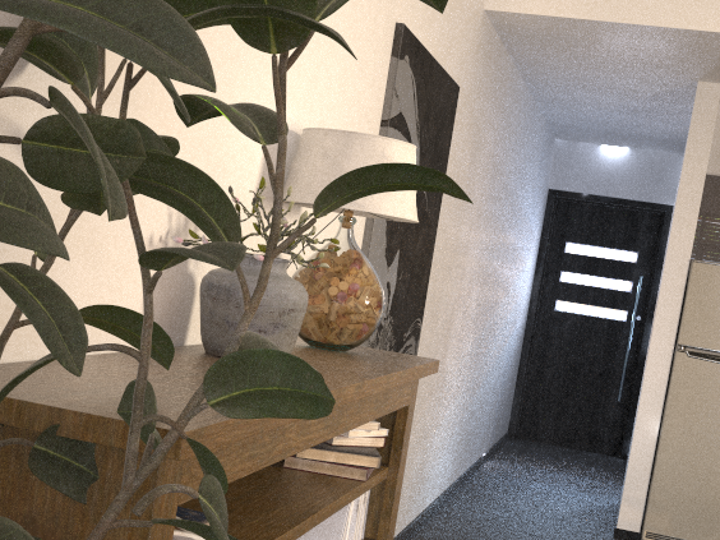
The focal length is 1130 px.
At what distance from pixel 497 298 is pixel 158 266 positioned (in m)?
6.91

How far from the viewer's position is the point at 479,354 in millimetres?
7616

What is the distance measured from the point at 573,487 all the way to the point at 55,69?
24.7 feet

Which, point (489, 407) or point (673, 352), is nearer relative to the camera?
point (673, 352)

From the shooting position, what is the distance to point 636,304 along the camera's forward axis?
1006 centimetres

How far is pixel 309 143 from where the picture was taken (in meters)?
3.04

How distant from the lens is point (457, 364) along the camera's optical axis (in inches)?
266

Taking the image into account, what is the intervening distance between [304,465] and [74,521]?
4.81 feet

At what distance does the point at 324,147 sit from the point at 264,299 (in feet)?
2.25

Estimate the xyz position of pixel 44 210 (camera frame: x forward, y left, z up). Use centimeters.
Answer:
(83, 23, 4)

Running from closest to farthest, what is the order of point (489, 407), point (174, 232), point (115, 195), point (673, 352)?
point (115, 195)
point (174, 232)
point (673, 352)
point (489, 407)

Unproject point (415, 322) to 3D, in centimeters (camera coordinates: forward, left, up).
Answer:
(514, -25, -24)

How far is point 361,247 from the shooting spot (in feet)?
13.5

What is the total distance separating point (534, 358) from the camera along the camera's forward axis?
1035cm

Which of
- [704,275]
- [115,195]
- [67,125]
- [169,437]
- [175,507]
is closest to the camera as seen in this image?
[115,195]

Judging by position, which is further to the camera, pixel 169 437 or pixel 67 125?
pixel 169 437

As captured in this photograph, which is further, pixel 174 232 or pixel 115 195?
pixel 174 232

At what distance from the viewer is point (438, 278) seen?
5701 mm

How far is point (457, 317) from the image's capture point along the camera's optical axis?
6.48 meters

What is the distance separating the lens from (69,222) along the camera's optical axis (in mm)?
1664

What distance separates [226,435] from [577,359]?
8889mm

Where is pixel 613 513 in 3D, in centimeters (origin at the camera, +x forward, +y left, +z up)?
(745, -169, -163)

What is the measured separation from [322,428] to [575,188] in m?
8.16
